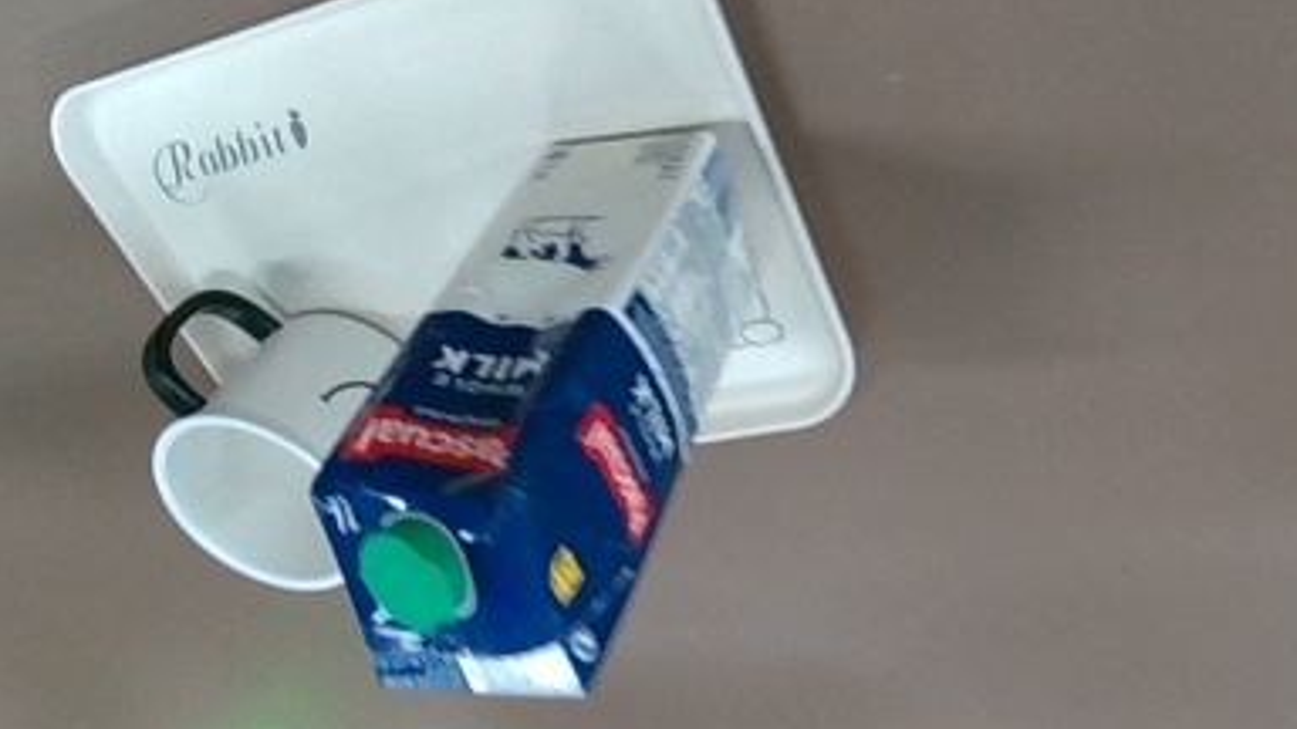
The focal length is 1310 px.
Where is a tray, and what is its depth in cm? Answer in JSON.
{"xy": [319, 156], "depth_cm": 53.3}
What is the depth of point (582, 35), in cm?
47.3
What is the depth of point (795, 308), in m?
0.53
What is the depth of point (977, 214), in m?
0.49
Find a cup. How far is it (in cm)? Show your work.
Location: (298, 386)
Edge pixels: (218, 558), (278, 315)
Apparent size = √((278 - 218)² + (558 - 315)²) = 250 px
Actual size ≈ 10.9 cm
Distance from the camera = focal length × actual size / apparent size = 1310 × 10.9 / 250 = 57.1 cm
